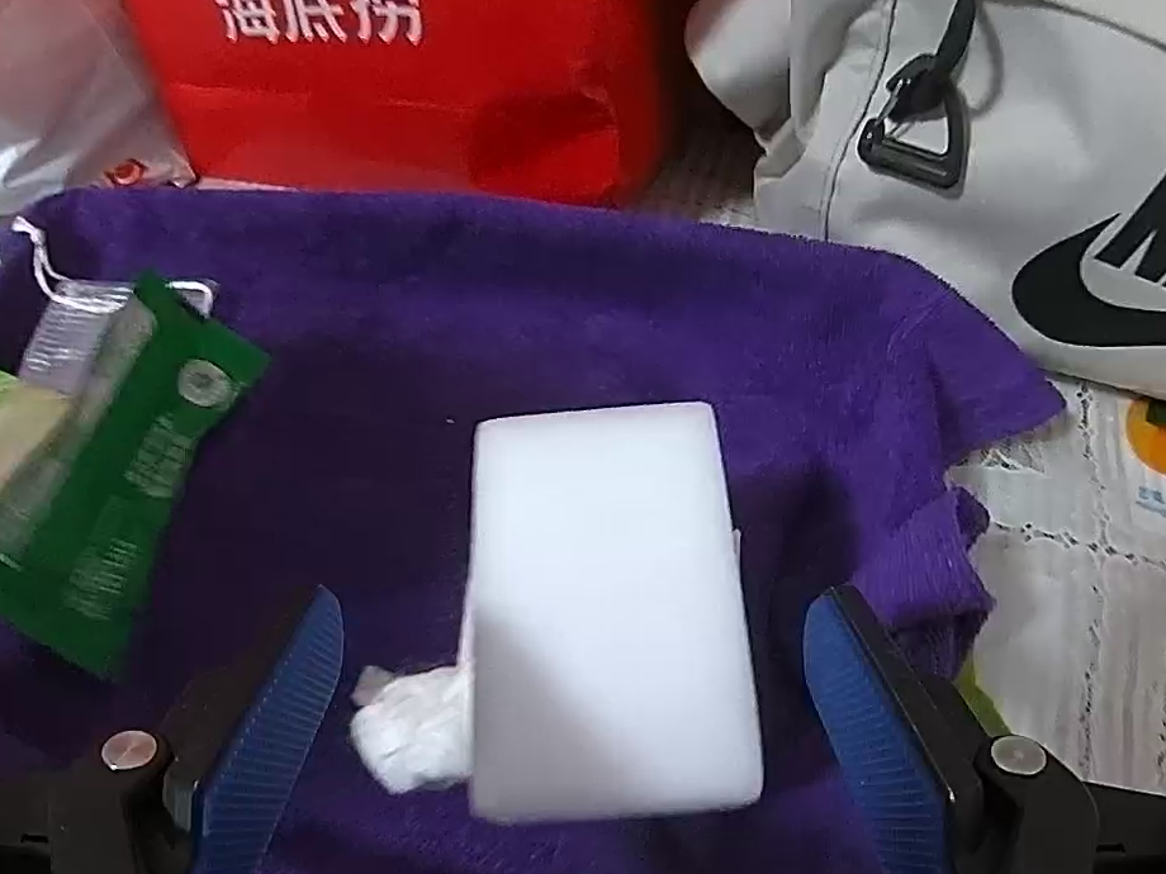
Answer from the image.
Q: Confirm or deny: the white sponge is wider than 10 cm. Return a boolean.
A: false
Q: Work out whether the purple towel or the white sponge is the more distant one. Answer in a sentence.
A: Of the pair the purple towel and the white sponge, the one farther out is the purple towel.
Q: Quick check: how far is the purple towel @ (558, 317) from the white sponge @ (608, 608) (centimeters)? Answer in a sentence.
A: The real-world distance between the purple towel and the white sponge is approximately 13.4 cm.
